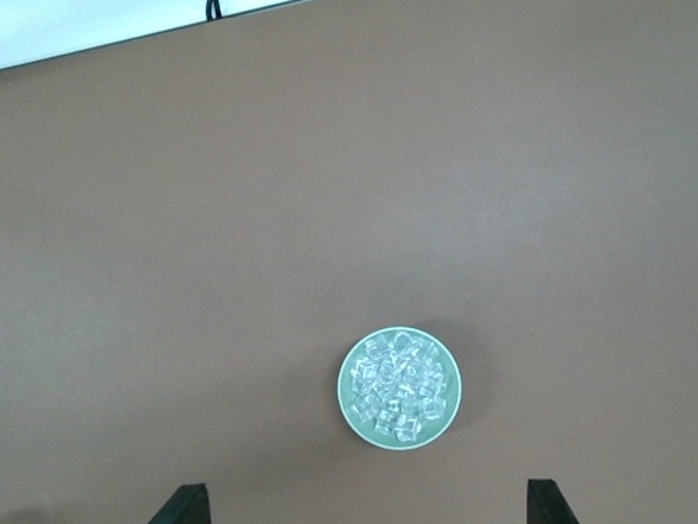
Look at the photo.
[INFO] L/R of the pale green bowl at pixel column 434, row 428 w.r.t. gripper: Right
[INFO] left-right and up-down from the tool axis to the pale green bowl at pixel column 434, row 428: Right: 4.7 centimetres / down: 13.6 centimetres
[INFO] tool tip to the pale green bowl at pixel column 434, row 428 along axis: 41.5 centimetres
